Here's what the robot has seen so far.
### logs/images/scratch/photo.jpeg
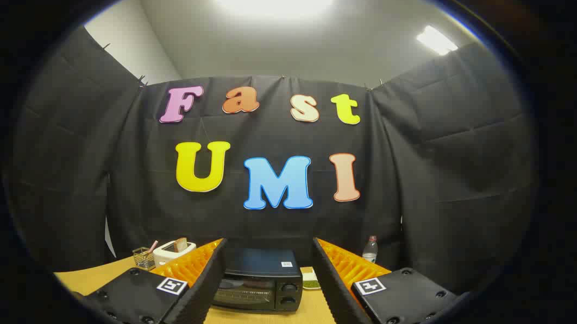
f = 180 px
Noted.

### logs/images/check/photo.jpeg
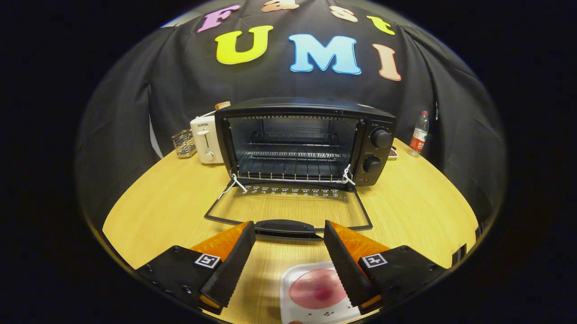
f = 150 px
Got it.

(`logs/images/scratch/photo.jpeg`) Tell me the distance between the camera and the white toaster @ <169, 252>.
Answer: It's roughly 17.5in from the lens.
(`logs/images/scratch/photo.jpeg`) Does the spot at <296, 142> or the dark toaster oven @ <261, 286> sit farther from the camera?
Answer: It would be the spot at <296, 142>.
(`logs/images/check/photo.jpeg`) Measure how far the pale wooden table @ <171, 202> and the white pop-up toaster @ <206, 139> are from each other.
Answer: Just about 8.4in.
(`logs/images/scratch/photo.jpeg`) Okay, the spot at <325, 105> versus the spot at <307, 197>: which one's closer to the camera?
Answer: Closer: the spot at <307, 197>
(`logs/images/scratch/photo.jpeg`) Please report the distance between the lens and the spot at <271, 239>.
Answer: It's 31.7in away.
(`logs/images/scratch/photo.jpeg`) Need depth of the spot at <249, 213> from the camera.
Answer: Roughly 33.0in.
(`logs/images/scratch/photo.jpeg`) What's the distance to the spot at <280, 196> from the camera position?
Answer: I'd estimate 35.1in.
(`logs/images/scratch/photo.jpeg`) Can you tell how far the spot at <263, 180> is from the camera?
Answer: That's 35.9in.
